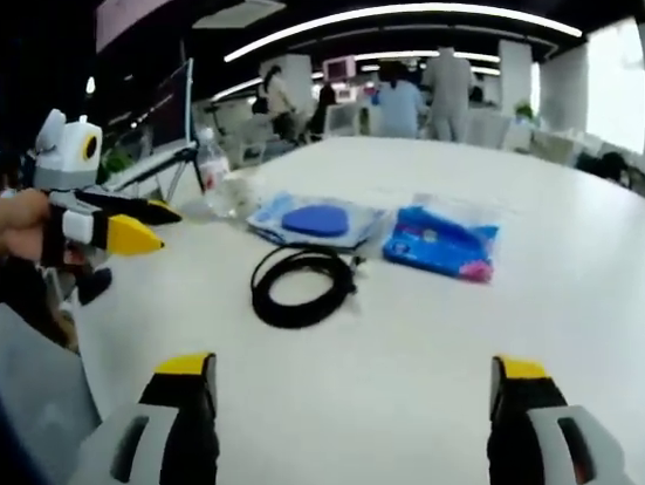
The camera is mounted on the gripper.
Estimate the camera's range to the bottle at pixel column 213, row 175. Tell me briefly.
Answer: 416 mm or so.
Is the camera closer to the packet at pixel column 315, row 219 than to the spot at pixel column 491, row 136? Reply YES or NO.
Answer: YES
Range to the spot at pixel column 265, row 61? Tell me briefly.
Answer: Depth: 4318 mm.
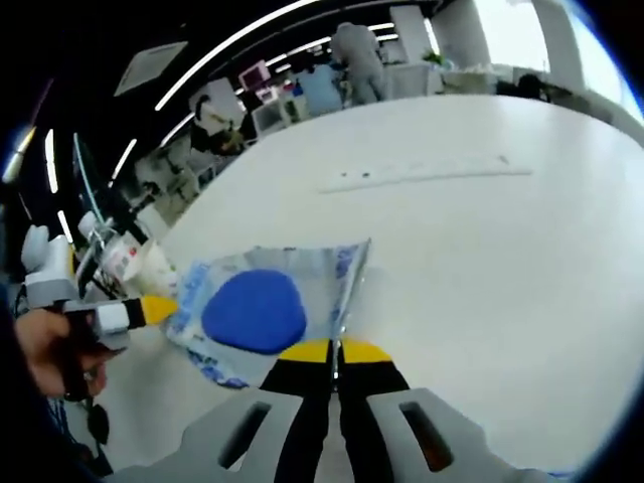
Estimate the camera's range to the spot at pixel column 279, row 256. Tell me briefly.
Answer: 188 mm or so.
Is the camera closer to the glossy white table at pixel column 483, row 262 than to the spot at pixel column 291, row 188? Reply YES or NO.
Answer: YES
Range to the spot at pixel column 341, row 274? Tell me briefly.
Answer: Depth: 148 mm.
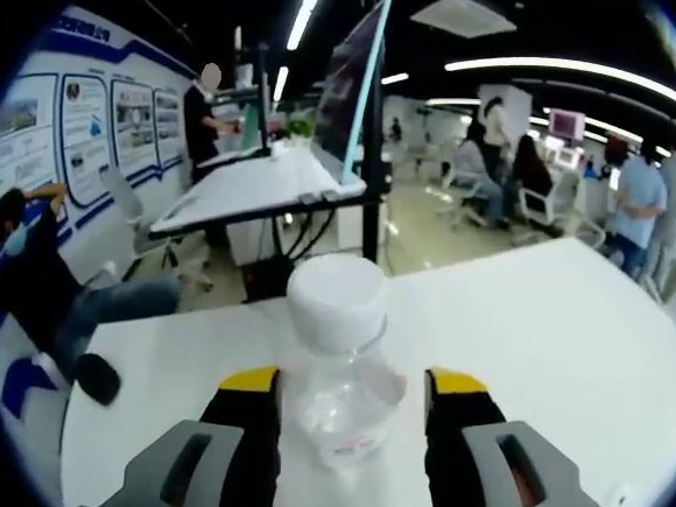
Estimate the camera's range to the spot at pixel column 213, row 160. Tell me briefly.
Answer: 1148 mm or so.
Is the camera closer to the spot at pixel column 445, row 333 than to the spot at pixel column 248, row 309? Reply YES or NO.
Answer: YES
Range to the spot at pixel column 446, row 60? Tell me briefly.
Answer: Depth: 3510 mm.
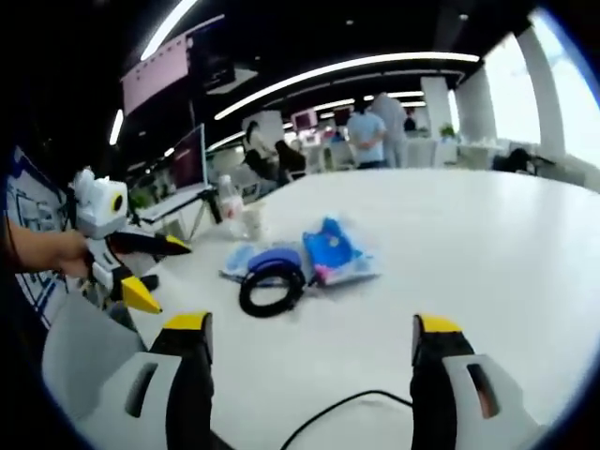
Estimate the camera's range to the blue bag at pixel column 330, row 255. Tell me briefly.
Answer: 312 mm or so.
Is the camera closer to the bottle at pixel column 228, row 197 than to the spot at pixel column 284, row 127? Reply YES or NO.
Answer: YES
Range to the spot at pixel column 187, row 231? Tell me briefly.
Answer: Depth: 1769 mm.
